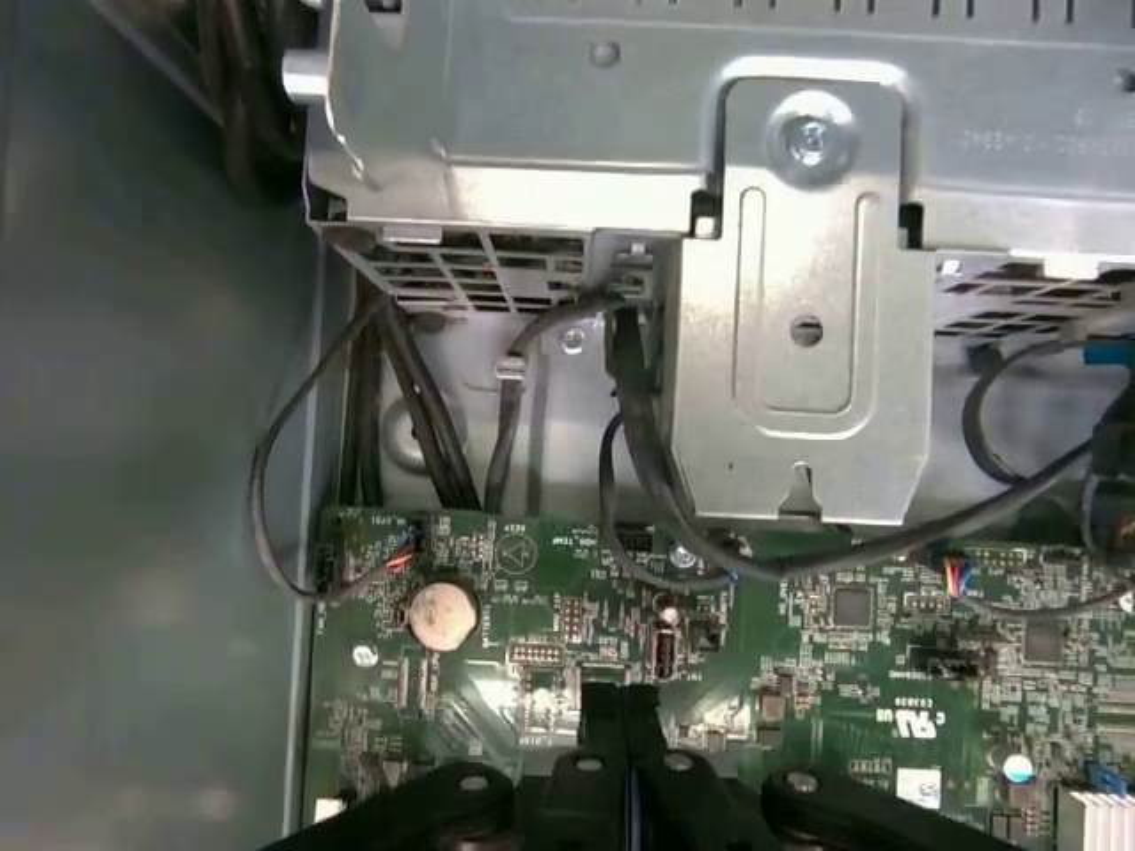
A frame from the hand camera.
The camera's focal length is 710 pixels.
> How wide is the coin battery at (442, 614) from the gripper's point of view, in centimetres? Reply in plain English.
For the coin battery at (442, 614), the width is 2.0 centimetres.
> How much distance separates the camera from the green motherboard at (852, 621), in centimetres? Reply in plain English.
Seen from the camera, the green motherboard at (852, 621) lies at a depth of 21.1 centimetres.
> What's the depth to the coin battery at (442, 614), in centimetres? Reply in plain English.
The camera is separated from the coin battery at (442, 614) by 20.6 centimetres.
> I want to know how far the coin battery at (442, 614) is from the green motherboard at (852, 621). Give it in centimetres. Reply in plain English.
A string stretched from the coin battery at (442, 614) to the green motherboard at (852, 621) would measure 12.2 centimetres.
